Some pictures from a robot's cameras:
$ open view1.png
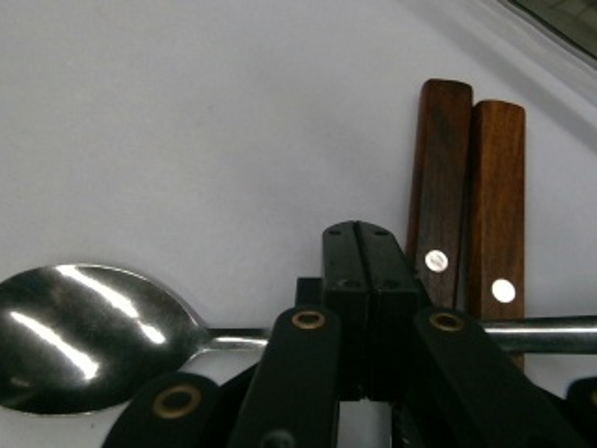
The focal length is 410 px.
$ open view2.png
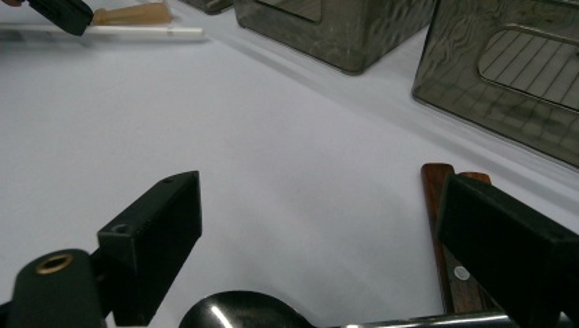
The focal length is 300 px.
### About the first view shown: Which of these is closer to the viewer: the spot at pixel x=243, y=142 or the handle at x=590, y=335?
the handle at x=590, y=335

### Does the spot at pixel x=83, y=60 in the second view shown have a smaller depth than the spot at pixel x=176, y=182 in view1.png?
no

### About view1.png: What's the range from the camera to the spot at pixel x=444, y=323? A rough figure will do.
7 centimeters

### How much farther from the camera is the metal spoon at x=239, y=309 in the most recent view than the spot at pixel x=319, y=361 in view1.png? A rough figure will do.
6 centimeters

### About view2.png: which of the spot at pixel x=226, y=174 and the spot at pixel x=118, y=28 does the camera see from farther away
the spot at pixel x=118, y=28

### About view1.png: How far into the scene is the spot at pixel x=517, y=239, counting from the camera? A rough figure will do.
11 centimeters

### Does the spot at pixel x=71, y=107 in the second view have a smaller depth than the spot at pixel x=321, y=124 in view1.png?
no

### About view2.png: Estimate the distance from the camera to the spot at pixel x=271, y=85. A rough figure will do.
23 centimeters

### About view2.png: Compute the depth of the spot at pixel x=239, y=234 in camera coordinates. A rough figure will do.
14 centimeters

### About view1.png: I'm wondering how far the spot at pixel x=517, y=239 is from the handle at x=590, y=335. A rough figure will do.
3 centimeters

